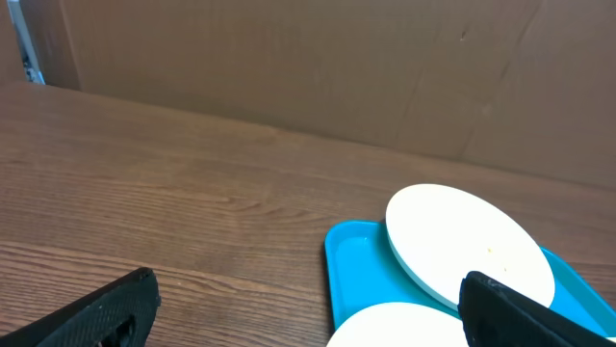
Give a pixel on any tray, and its distance along the optical axis in centimeters. (Use 'None' if it's out of view.) -> (351, 260), 33.6 centimetres
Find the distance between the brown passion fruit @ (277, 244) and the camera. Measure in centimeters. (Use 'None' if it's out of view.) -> None
